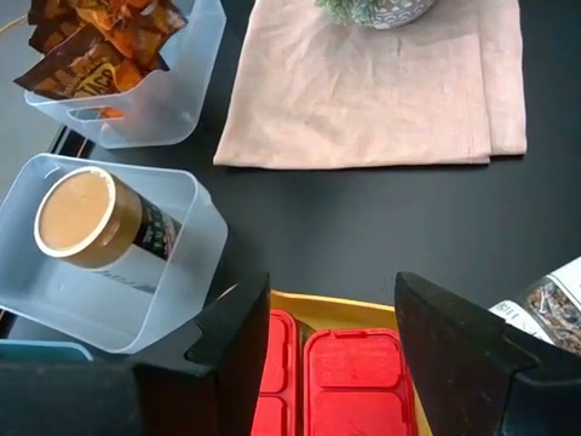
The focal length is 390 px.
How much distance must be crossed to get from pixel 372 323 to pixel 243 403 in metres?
0.179

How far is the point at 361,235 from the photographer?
28.7cm

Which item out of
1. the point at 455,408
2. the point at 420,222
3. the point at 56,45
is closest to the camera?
the point at 455,408

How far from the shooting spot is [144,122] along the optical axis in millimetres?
356

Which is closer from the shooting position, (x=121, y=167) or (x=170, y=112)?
(x=121, y=167)

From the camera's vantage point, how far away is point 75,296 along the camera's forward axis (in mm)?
343

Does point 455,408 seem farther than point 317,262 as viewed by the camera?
No

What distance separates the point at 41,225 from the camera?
9.03 inches

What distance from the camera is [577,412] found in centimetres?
4.5

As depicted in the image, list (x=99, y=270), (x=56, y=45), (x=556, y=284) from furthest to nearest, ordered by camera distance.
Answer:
1. (x=56, y=45)
2. (x=99, y=270)
3. (x=556, y=284)

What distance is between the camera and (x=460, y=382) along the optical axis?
70 mm

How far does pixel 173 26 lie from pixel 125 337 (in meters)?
0.264

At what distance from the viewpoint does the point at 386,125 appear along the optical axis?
12.32 inches

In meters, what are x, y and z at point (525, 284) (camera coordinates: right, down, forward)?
(0.145, 0.041, 0.242)

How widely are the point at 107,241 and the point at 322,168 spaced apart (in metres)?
0.172

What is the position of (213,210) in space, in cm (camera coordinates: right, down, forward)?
(-5.7, -0.6, 29.1)

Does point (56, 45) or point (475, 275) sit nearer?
point (475, 275)

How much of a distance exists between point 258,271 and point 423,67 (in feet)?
0.703

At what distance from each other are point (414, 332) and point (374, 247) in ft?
0.639

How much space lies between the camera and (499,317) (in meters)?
0.074

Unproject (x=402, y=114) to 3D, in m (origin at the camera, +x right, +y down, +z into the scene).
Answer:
(0.088, -0.082, 0.312)

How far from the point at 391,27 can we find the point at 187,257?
0.265 meters

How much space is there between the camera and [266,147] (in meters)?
0.339
